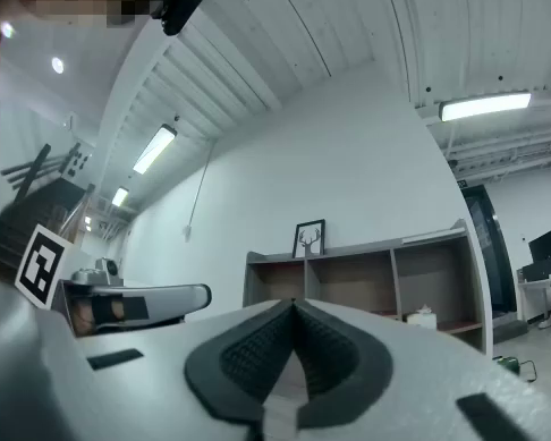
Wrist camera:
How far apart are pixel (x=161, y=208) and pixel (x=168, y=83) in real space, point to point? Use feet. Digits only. 6.0
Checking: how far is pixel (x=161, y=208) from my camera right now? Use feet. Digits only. 8.4
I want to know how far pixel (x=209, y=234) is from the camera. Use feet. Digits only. 4.6
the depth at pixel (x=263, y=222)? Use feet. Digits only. 3.5
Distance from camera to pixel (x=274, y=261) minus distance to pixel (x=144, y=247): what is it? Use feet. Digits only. -5.8
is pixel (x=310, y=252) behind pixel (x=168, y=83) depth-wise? No.
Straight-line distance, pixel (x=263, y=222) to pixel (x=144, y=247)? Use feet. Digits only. 8.4
